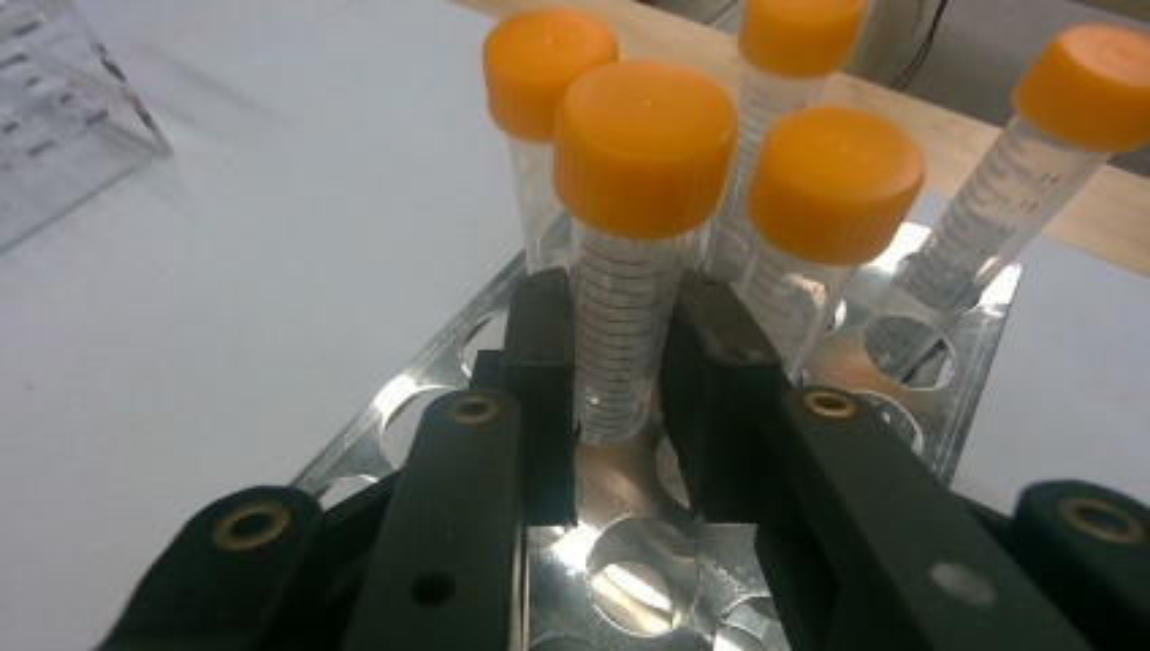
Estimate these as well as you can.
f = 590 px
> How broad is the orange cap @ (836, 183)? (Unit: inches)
Approximately 0.8 in.
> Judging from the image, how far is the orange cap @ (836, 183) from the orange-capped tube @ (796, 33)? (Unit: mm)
About 44 mm.
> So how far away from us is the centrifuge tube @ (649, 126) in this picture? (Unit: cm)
The camera is 5.7 cm from the centrifuge tube @ (649, 126).
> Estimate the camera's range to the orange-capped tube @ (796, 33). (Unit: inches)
About 4.0 in.
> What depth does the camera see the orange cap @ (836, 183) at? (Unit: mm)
Around 74 mm.
